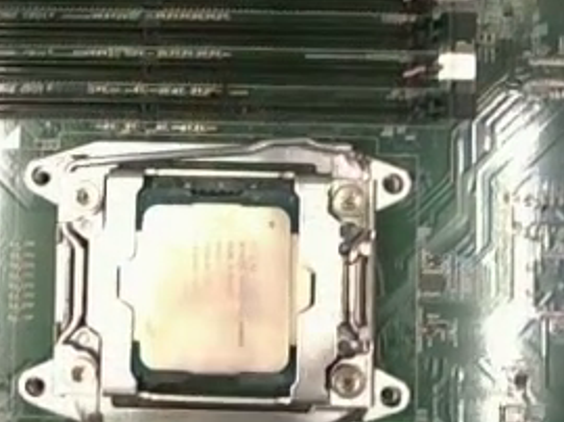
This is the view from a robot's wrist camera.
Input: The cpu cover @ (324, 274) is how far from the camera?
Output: 21.9 cm.
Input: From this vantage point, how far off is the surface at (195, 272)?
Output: 21.4 cm.
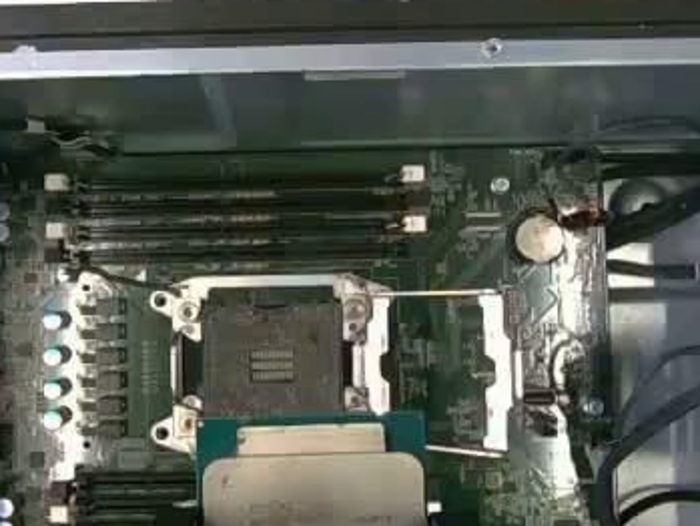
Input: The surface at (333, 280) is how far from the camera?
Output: 33.7 cm.
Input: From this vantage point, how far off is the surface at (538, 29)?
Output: 19.8 cm.
